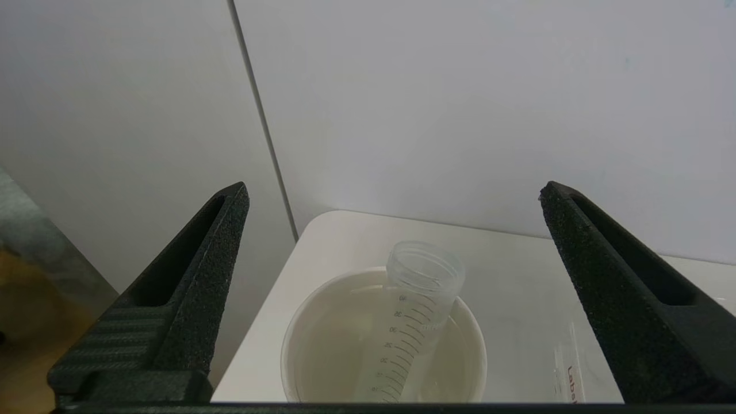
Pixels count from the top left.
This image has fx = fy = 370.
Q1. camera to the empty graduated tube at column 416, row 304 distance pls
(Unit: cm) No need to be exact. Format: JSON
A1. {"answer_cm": 18}

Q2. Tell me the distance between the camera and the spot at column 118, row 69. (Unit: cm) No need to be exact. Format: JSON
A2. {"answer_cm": 32}

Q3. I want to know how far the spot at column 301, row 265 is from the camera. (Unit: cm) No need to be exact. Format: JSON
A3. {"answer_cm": 31}

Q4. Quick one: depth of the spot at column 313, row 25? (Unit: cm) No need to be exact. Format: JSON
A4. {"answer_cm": 24}

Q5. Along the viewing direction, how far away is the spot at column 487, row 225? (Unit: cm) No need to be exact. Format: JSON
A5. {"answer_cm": 31}

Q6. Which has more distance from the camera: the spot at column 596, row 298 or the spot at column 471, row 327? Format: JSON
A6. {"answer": "spot at column 471, row 327"}

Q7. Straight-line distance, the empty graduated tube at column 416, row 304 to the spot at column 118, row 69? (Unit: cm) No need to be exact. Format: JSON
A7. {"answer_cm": 32}

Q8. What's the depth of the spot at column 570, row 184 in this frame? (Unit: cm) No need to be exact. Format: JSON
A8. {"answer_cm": 26}

